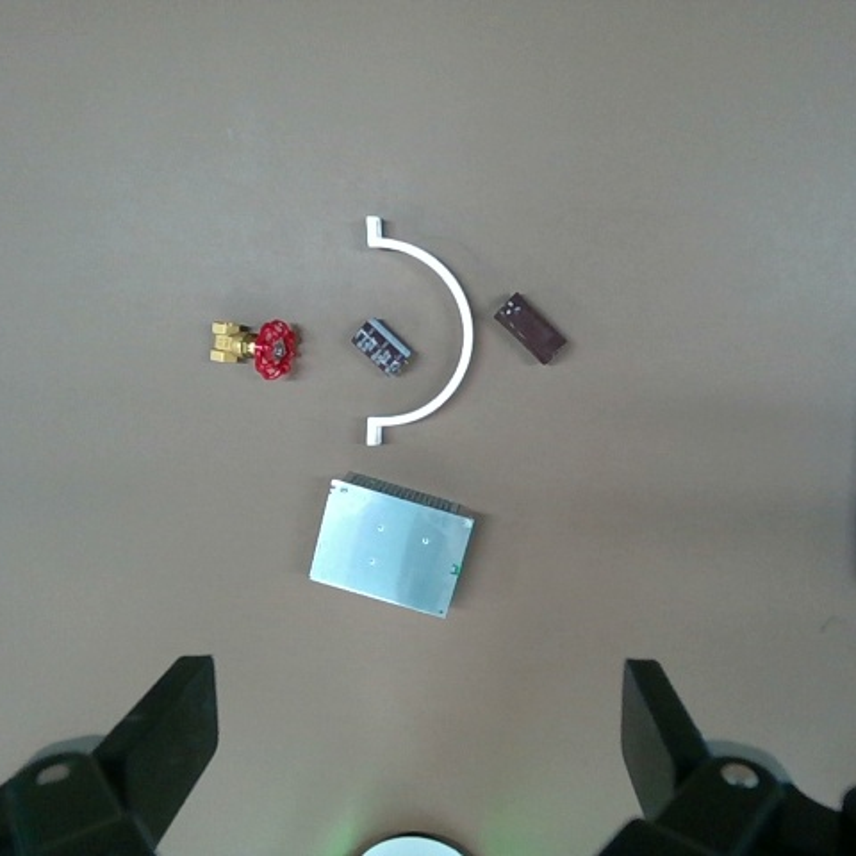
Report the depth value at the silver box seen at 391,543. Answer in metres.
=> about 0.620 metres
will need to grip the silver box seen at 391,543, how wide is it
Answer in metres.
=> about 0.130 metres
